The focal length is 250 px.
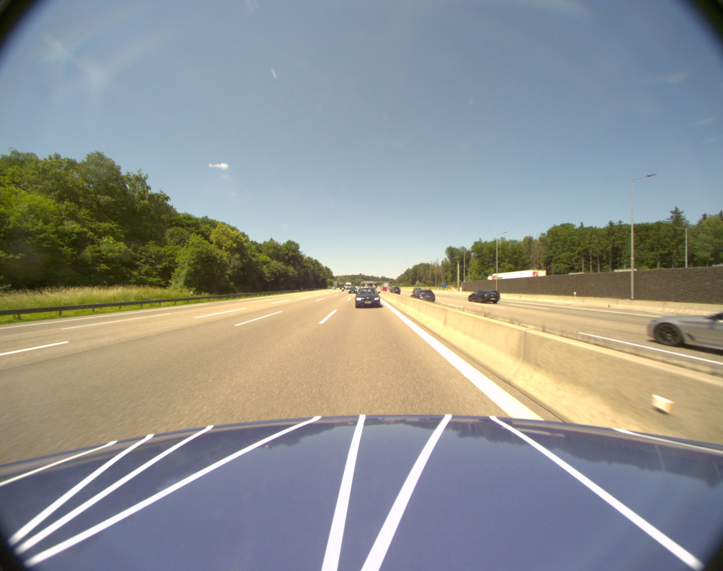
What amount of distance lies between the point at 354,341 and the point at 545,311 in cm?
1825

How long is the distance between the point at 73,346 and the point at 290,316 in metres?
8.03

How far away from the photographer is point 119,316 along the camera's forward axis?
673 inches

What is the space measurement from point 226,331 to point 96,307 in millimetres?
16430

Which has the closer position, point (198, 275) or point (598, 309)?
point (598, 309)

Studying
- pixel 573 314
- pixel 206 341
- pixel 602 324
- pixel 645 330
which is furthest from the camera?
pixel 573 314

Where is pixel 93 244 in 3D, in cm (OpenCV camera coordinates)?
(-3613, -581, 3404)

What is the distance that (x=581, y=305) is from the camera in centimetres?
2630

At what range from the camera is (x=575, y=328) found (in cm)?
1162

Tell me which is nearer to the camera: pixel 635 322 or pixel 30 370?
pixel 30 370

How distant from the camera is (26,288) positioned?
25005 mm

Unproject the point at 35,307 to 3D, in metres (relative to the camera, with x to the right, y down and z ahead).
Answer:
(-22.95, 1.35, 17.80)

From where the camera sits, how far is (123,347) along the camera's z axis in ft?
25.0

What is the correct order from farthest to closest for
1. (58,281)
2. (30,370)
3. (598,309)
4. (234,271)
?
(234,271) > (58,281) > (598,309) > (30,370)

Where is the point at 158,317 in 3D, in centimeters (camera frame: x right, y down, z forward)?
(-1253, 181, 1558)

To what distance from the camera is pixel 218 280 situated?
4290 cm

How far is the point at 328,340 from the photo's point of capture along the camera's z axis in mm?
7821

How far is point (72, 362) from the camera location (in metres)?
6.19

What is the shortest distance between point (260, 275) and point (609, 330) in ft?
194

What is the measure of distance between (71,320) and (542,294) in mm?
49864

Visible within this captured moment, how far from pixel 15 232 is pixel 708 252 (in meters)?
145

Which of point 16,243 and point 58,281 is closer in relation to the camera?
point 16,243

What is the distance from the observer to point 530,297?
1385 inches
